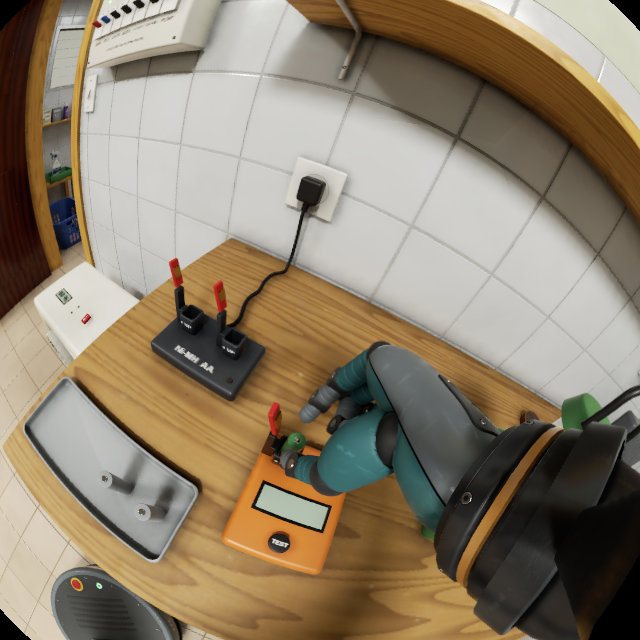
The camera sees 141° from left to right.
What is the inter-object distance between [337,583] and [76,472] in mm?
266

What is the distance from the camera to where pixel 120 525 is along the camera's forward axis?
0.126 meters

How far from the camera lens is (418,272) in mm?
401

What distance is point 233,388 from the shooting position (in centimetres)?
25.0

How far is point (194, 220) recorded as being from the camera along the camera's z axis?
0.485 metres

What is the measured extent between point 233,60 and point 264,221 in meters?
0.313

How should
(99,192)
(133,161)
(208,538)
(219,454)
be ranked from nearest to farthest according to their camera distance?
(208,538) → (219,454) → (133,161) → (99,192)

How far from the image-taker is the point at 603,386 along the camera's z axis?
35.2 cm

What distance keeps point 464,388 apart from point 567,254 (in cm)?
29.2

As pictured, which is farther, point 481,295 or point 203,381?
point 481,295

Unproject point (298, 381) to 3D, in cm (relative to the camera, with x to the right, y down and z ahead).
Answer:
(-2.6, 7.4, 30.5)

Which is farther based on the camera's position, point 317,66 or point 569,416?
point 317,66

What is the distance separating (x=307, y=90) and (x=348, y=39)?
0.105 metres

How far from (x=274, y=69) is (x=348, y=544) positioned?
61.3cm

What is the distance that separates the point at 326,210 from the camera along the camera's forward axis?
1.255 feet

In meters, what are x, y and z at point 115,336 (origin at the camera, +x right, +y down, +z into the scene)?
(-0.256, 0.021, 0.254)

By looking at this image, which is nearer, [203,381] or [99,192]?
[203,381]

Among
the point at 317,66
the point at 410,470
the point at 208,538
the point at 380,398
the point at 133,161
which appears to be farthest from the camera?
the point at 133,161

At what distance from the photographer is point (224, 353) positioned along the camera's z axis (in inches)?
10.68

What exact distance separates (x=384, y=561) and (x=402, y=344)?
1.047ft

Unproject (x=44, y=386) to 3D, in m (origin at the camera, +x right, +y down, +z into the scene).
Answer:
(-1.358, 0.328, 0.728)

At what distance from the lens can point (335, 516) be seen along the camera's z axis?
18.5cm

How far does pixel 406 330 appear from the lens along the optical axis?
1.449 ft
